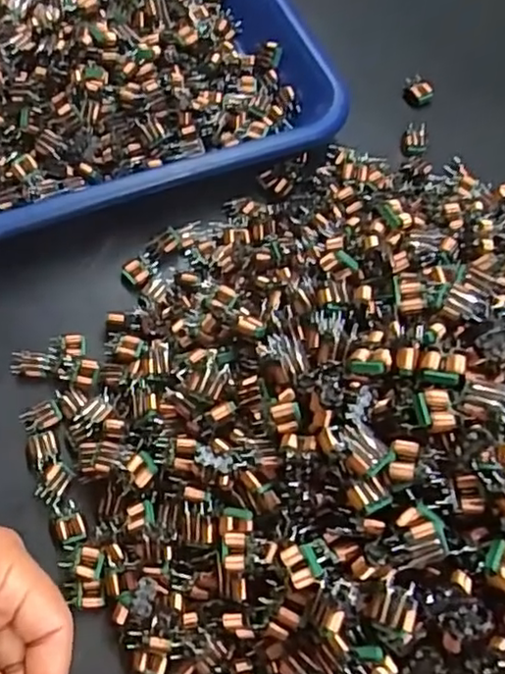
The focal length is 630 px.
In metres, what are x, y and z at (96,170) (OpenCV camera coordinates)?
(-0.100, -0.104, 0.389)

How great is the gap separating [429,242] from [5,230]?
22.3cm

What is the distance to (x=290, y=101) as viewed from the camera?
428mm

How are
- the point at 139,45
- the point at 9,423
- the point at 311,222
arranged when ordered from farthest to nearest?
1. the point at 139,45
2. the point at 311,222
3. the point at 9,423

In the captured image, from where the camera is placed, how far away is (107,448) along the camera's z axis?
0.967 feet

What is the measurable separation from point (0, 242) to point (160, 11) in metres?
0.185

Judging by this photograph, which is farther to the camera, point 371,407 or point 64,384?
point 64,384

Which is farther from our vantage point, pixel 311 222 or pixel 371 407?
pixel 311 222

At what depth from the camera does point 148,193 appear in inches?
14.39

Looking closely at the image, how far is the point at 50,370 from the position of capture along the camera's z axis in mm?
330

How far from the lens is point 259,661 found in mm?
268

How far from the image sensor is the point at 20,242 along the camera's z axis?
34.4cm

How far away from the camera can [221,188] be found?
389mm

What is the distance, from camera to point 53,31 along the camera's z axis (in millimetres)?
373

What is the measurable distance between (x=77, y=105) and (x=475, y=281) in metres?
0.244

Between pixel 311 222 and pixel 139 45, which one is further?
pixel 139 45

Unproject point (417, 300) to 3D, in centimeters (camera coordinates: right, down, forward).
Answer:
(6.8, -1.5, 28.8)

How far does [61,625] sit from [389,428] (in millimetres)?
153

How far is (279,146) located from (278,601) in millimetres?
256

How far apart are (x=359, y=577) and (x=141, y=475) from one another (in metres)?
0.102

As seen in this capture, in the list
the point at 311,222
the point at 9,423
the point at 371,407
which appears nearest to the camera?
the point at 371,407

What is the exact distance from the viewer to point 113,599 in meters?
0.284

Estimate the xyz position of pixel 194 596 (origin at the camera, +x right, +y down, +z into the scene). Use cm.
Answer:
(-2.8, 11.6, 28.1)
